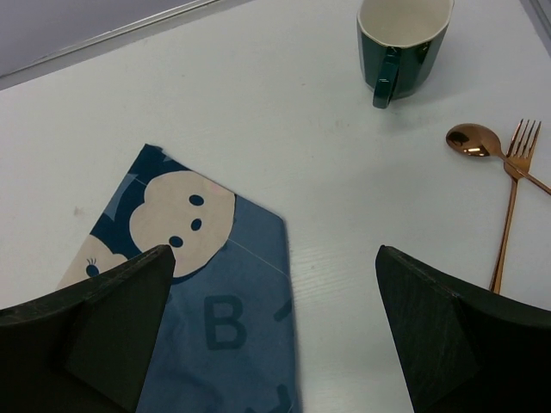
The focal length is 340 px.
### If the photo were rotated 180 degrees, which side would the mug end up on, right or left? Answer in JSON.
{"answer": "left"}

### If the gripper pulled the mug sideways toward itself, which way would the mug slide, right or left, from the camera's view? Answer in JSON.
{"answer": "left"}

